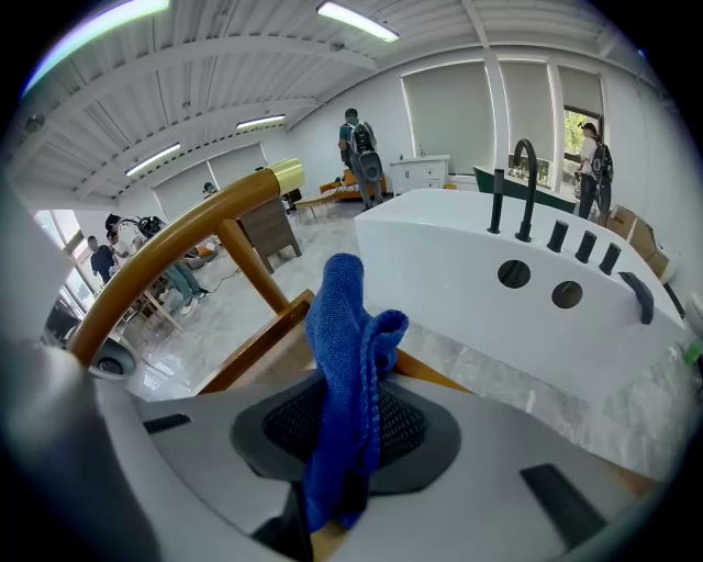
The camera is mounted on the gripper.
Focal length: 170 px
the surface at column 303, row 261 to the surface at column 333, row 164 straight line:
352cm
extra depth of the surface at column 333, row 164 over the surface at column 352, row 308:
364cm
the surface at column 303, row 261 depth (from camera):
188cm
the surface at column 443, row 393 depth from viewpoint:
7cm
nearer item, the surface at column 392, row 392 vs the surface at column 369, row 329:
the surface at column 392, row 392
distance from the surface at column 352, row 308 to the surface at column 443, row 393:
7cm
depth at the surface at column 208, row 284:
221cm
